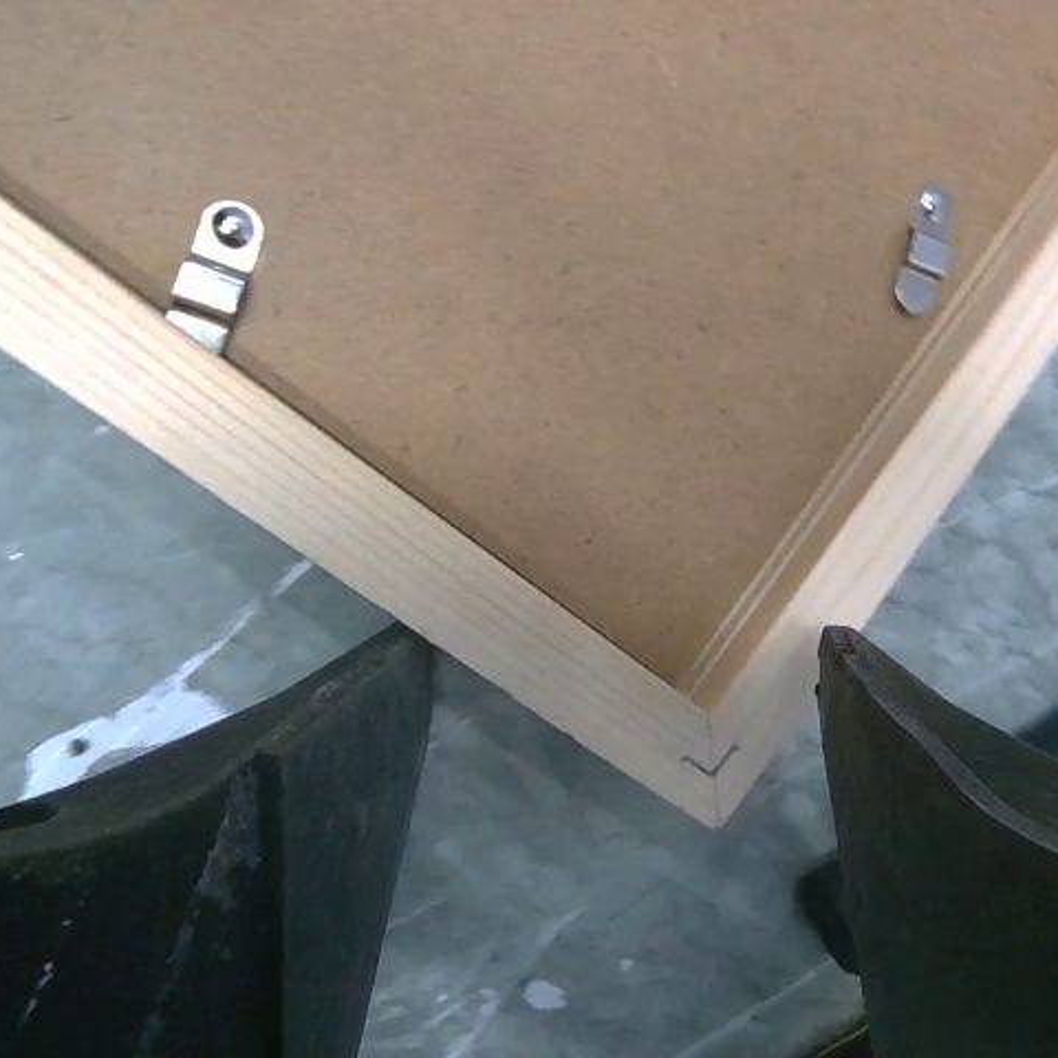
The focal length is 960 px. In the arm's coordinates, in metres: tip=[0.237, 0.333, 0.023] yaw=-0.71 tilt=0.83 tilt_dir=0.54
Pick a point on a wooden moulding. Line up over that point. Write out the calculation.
Wooden moulding: pixel (638, 622)
Where the gripper would land: (621, 644)
Gap right in the picture ≈ 0.005 m
Gap up in the picture ≈ 0.002 m
Picture right, in the arm's axes = (cos(yaw), sin(yaw)) = (cos(-0.71), sin(-0.71)) = (0.758, -0.652)
Picture up, in the arm's axes = (-sin(yaw), cos(yaw)) = (0.652, 0.758)
Move = gap right * picture right + gap up * picture up = 0.005 * (0.758, -0.652) + 0.002 * (0.652, 0.758) = (0.005, -0.002) m
Target = tip + move = (0.237, 0.333) + (0.005, -0.002) = (0.242, 0.331) m
Length of the move = sqrt(0.005^2 + (-0.002)^2) = 0.005 m
Lined up already (within 0.02 m)? 0.005 < 0.02, so yes
